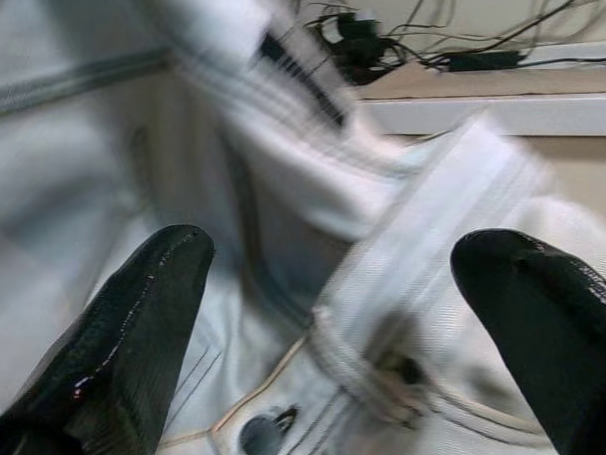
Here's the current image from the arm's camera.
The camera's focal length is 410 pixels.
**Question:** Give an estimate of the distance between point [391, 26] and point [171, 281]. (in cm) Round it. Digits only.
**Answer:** 91

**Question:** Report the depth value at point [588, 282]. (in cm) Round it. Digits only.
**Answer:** 7

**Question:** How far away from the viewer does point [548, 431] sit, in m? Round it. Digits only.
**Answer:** 0.08

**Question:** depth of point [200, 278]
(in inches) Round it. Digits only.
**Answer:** 4

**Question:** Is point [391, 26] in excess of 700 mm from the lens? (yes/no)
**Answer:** yes

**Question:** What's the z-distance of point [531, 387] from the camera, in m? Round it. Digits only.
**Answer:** 0.08

